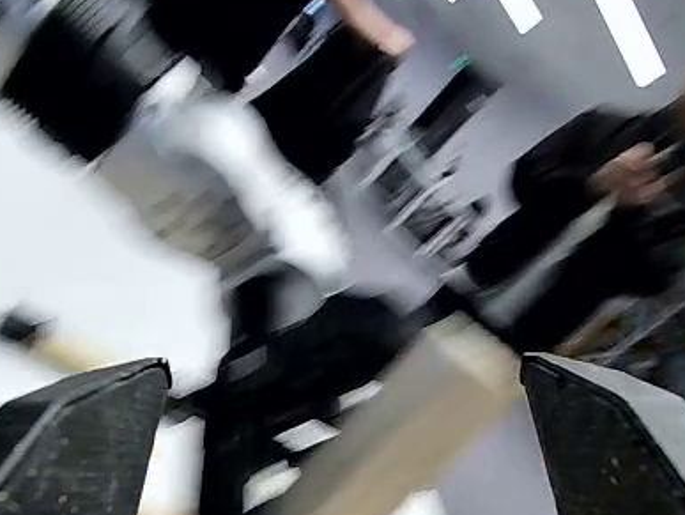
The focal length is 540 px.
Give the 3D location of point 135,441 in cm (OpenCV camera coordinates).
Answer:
(-3.4, 3.0, 8.3)

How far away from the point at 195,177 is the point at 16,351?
225 millimetres

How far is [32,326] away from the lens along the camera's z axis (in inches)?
14.38

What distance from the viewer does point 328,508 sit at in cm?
13.2

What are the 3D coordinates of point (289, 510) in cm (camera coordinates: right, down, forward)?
(-1.5, 7.0, 13.9)

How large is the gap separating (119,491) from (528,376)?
7.4 centimetres

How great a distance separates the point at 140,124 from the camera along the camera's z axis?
0.207 meters

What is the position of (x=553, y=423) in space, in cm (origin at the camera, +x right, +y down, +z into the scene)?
(3.5, 2.8, 8.7)

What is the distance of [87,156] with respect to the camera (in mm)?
208

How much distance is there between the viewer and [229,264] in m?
0.221

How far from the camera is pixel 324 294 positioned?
21.8cm

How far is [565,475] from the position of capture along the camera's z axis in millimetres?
81

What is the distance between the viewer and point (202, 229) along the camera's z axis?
21.7cm

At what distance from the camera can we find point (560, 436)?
83 mm
